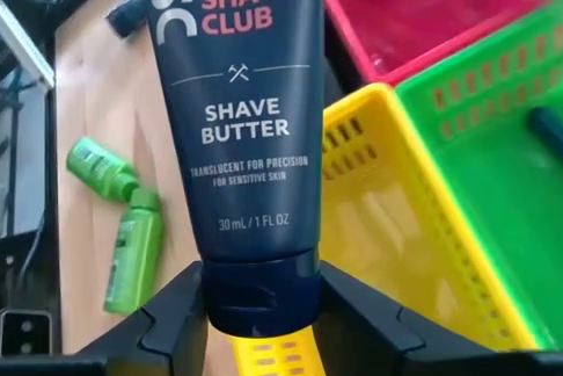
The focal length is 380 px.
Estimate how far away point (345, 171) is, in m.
0.22
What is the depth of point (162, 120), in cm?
34.6
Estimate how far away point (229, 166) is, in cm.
8.0
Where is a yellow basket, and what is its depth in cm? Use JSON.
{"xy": [399, 241], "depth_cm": 20.6}
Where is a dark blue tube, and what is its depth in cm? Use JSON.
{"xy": [239, 47], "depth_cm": 7.5}
